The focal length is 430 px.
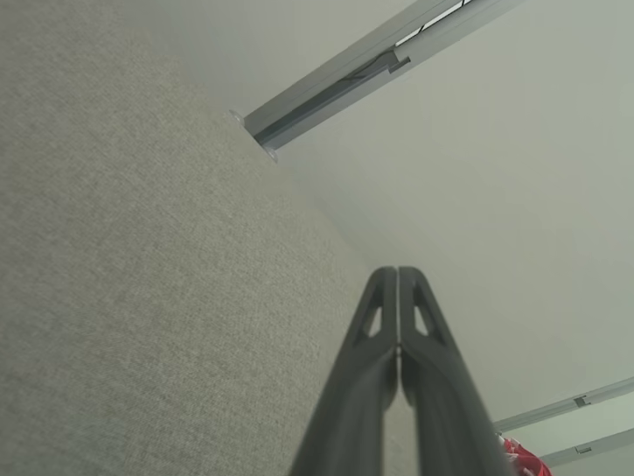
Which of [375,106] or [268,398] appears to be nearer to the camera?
[268,398]

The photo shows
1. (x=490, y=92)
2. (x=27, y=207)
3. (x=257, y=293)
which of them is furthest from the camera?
(x=490, y=92)

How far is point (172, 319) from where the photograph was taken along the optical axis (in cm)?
22.2

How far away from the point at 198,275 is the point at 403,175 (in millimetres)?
547

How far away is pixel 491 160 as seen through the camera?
0.699 m

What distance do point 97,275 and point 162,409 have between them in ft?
0.208

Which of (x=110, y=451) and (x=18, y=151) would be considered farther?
(x=18, y=151)

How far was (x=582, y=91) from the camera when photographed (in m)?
0.611

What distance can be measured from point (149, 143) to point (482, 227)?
65.0cm

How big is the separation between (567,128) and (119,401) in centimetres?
71.5

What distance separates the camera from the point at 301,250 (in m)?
0.370

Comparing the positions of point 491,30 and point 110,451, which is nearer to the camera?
point 110,451

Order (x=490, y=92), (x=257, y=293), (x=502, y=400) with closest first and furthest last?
1. (x=257, y=293)
2. (x=490, y=92)
3. (x=502, y=400)

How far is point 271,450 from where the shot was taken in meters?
0.232

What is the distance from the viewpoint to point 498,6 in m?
0.564

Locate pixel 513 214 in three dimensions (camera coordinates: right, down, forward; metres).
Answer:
(0.365, -0.045, 0.757)

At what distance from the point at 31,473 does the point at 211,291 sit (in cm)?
11.5

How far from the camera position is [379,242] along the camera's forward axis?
0.830 meters

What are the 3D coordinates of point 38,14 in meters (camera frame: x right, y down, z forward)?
(-0.143, -0.116, 0.252)

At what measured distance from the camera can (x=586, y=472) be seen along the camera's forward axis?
0.953 metres

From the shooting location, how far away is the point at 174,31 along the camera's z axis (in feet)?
2.073

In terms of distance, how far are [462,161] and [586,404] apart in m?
0.846

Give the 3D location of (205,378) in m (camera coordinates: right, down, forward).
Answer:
(-0.053, 0.068, 0.220)
